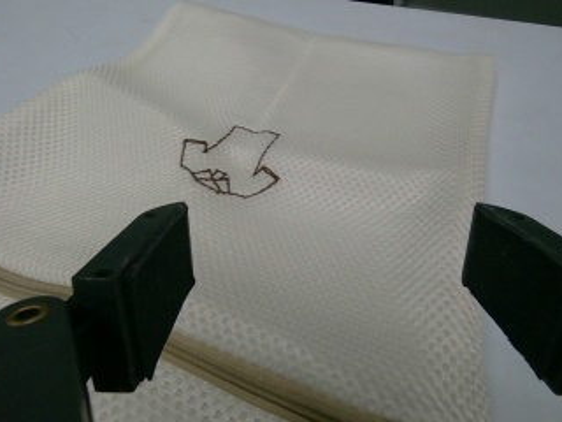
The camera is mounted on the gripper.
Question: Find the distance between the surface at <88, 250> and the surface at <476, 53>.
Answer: approximately 33.0 cm

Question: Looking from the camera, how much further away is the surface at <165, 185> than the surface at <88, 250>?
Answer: approximately 3.0 cm

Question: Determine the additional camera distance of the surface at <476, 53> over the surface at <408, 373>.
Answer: approximately 16.9 cm

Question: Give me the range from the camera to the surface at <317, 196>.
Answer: approximately 21.6 cm

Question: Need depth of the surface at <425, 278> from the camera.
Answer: approximately 17.9 cm

